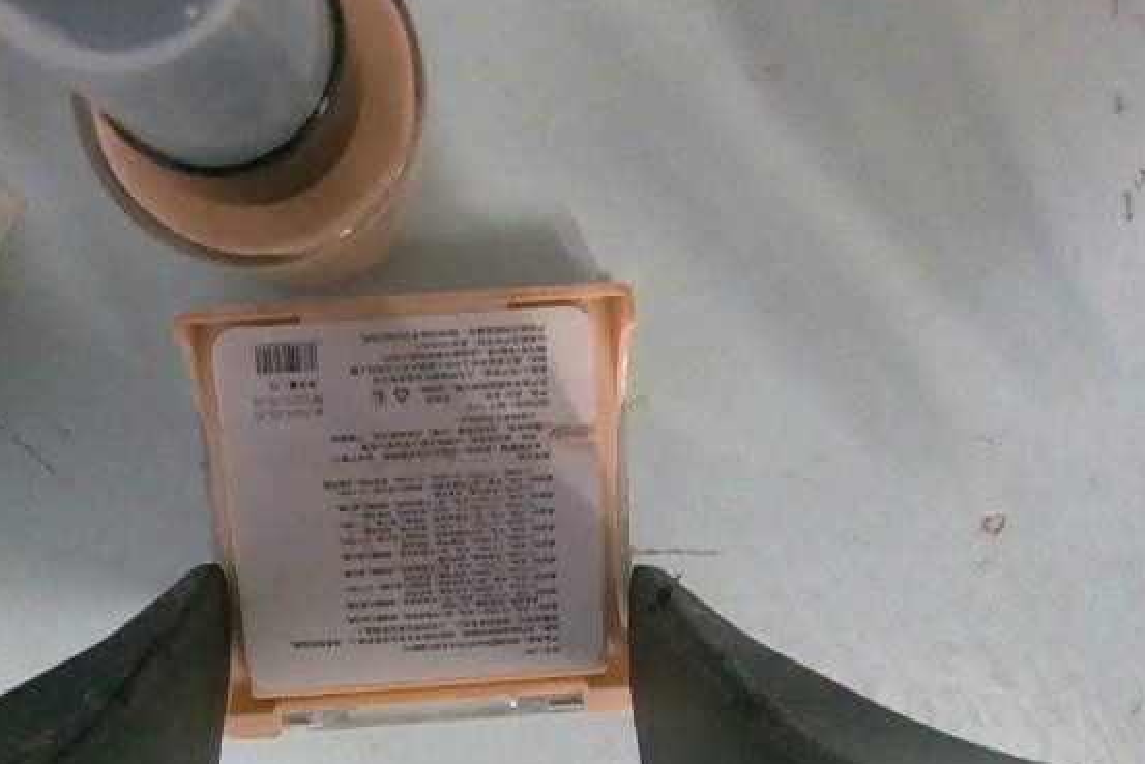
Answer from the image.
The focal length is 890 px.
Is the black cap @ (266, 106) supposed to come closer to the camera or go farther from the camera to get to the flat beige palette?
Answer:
farther
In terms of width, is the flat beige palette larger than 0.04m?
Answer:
yep
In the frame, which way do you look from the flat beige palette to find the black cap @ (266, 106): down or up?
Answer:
up
